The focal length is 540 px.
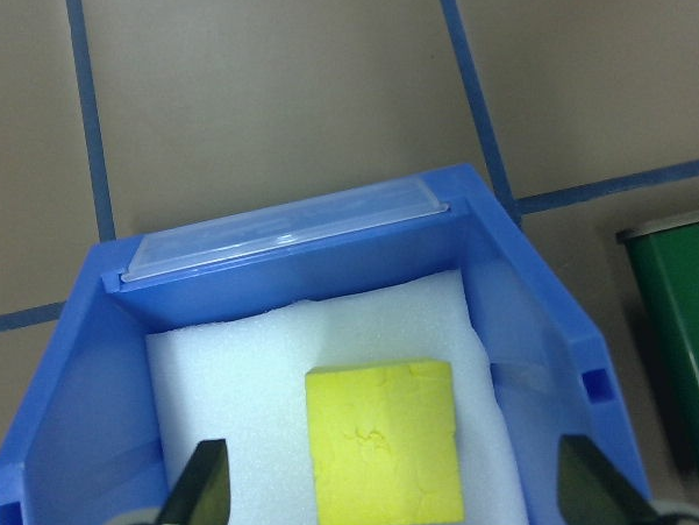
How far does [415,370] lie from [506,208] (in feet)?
0.465

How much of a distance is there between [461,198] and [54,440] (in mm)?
194

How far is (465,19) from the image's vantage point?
0.340 metres

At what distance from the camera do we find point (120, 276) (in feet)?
0.829

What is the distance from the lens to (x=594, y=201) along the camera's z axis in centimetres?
31.9

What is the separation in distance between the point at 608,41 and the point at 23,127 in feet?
1.222

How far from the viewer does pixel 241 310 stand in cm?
28.6

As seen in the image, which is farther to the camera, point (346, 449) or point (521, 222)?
point (521, 222)

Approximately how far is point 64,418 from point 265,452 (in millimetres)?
105

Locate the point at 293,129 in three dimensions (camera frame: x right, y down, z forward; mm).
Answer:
(-35, -82, 333)

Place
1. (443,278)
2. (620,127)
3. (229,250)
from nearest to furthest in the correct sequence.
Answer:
(229,250)
(443,278)
(620,127)

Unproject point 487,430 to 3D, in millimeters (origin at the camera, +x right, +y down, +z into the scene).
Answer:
(70, 85, 274)

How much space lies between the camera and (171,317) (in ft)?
0.915

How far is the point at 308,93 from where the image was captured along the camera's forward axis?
13.23 inches

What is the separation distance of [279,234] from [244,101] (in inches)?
4.96

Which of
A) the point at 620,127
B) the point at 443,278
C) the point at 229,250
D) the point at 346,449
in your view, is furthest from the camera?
the point at 620,127

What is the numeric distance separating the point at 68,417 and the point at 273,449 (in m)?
0.105

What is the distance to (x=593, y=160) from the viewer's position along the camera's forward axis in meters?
0.323

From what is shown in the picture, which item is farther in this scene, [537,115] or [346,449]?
[537,115]

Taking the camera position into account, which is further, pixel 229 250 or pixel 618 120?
pixel 618 120

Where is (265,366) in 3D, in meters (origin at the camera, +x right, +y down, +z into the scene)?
(-0.044, 0.054, 0.282)

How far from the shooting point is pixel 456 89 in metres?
0.333

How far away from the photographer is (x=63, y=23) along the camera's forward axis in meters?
0.350
